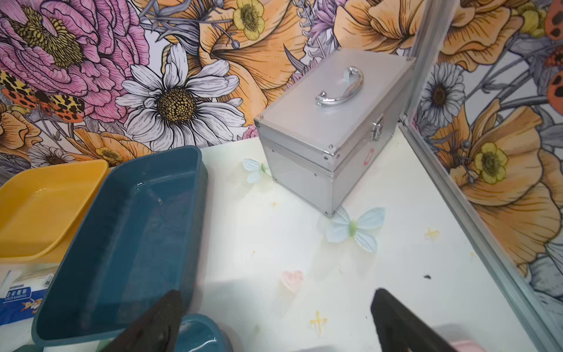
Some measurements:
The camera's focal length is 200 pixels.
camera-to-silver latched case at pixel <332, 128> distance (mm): 283
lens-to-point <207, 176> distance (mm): 495
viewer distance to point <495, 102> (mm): 294
